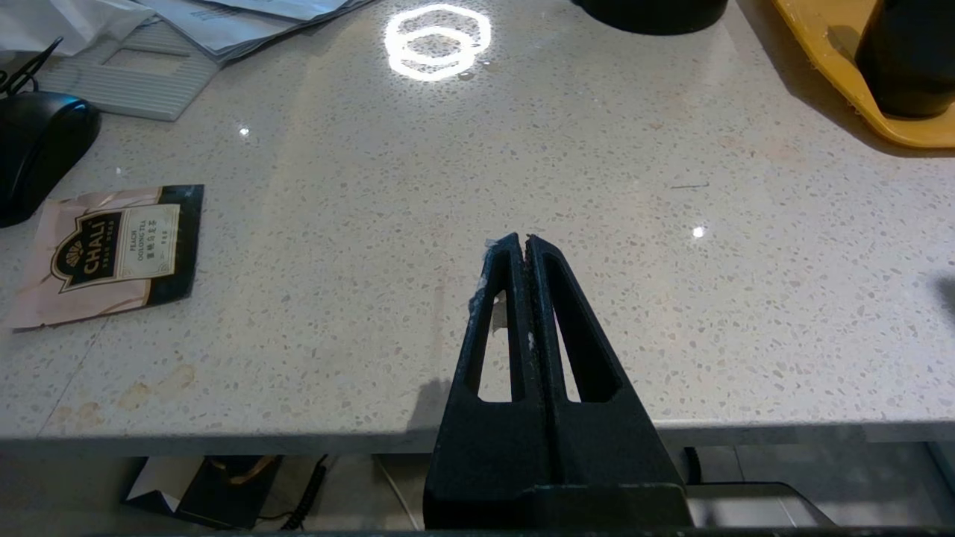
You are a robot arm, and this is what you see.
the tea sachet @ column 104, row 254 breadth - 9 centimetres
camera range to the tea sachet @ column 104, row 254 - 28 centimetres
